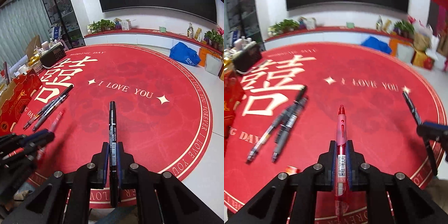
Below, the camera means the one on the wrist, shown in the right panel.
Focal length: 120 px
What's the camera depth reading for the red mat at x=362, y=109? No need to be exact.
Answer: around 212 mm
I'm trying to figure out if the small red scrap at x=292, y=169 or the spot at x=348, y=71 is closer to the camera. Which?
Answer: the small red scrap at x=292, y=169
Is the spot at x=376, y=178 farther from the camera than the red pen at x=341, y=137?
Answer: no
